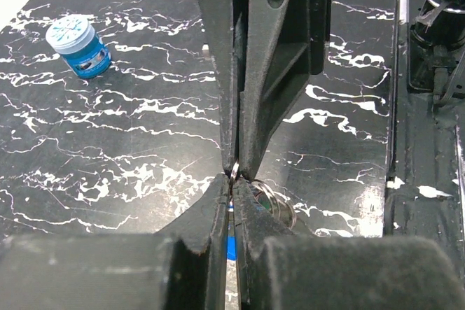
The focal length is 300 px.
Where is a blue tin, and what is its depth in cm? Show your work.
Pixel: (73, 38)
Endpoints: (63, 58), (97, 34)
Apparent size = √((97 − 63)² + (58 − 34)²) = 42 px
Physical size ≈ 5.9 cm
Depth = focal length × physical size / apparent size = 300 × 5.9 / 42 = 42.1 cm
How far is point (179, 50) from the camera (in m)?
0.48
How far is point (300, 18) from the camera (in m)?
0.15
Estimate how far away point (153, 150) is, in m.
0.39
